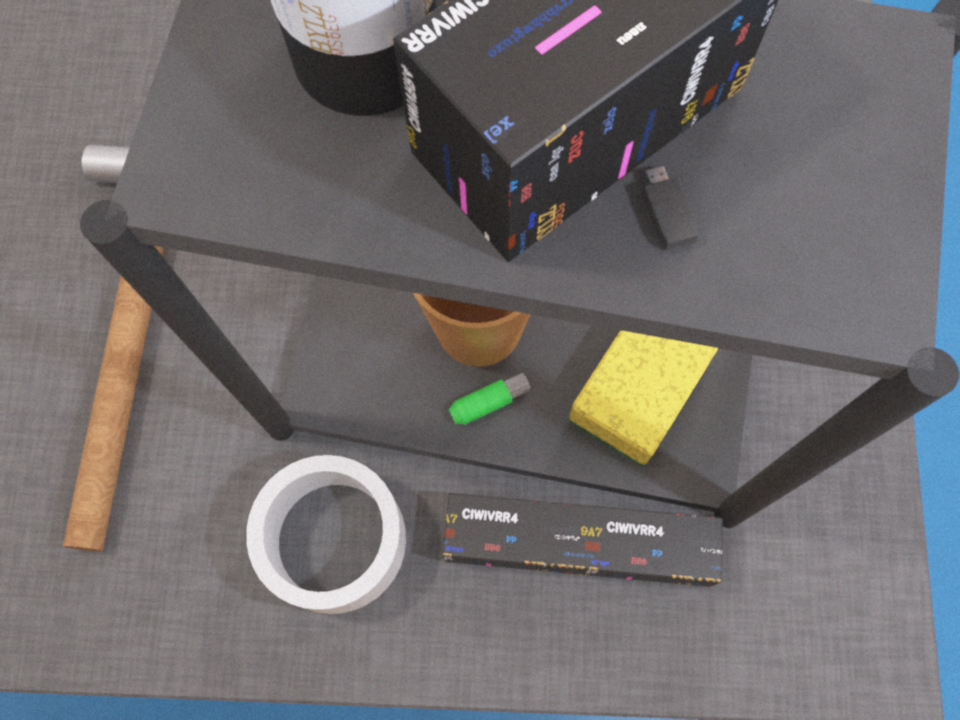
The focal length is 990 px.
What's the depth to the plug seen at (488, 399)?
Answer: Looking through the camera, the plug seen at (488, 399) is about 26.1 inches away.
Work out how far the box seen at (583, 540) is from the plug seen at (488, 399).
Answer: Between the box seen at (583, 540) and the plug seen at (488, 399), the distance is 4.4 inches.
Estimate how far the spot at (641, 254) lies from the sponge seen at (638, 392) in the physical scene.
Answer: From the sponge seen at (638, 392) to the spot at (641, 254) it is 11.0 inches.
How far into the scene is the spot at (739, 449), counting from the camera?
Answer: The distance between the lens and the spot at (739, 449) is 26.1 inches.
If I'm looking through this camera, how far away is the box seen at (583, 540)?
Answer: The box seen at (583, 540) lies at roughly 24.7 inches from the camera.
